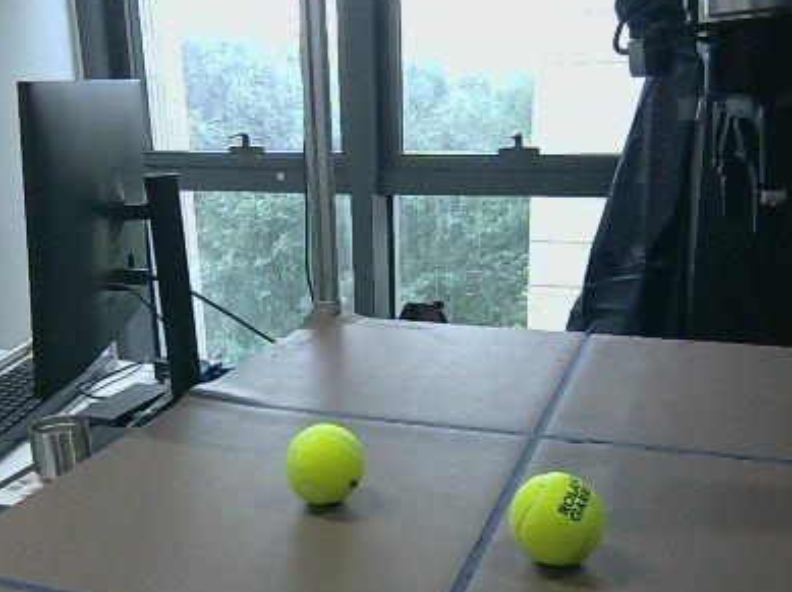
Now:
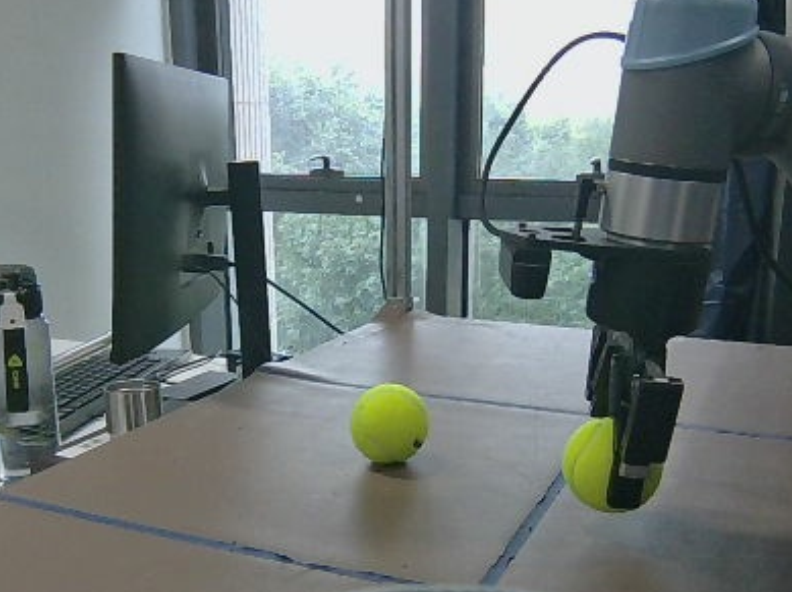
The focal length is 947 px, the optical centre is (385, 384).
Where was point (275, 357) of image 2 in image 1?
[204, 369]
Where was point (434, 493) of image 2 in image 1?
[373, 537]
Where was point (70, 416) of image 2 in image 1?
out of view
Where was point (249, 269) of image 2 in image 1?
[173, 285]
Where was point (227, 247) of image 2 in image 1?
[148, 260]
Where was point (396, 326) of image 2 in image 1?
[324, 334]
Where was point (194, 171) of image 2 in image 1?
[110, 187]
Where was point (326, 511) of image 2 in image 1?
[266, 566]
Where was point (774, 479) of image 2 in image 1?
[701, 503]
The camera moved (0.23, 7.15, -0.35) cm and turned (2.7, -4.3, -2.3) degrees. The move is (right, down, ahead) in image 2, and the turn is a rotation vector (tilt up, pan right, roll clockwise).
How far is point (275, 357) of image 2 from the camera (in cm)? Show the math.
In image 1: (204, 369)
Lens distortion: small
Corrected for the turn = (204, 369) rotated by (-2.7, 4.3, 2.3) degrees = (277, 408)
Disparity in y = 408 - 357 = 51 px
Pixels from centre = 408 - 384 = 24 px
Depth = (focal length · move down - pixels from centre · move ahead) / disparity = (947 · 7.15 - 24 · (-0.35)) / 51 = (6771.05 - (-8.4)) / 51 = 6779.45 / 51 = 132.9 cm
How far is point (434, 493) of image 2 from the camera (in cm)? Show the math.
In image 1: (373, 537)
Lens distortion: small
Corrected for the turn = (373, 537) rotated by (-2.7, 4.3, 2.3) degrees = (437, 584)
Disparity in y = 584 - 493 = 91 px
Pixels from centre = 584 - 384 = 200 px
Depth = (focal length · move down - pixels from centre · move ahead) / disparity = (947 · 7.15 - 200 · (-0.35)) / 91 = (6771.05 - (-70)) / 91 = 6841.05 / 91 = 75.2 cm
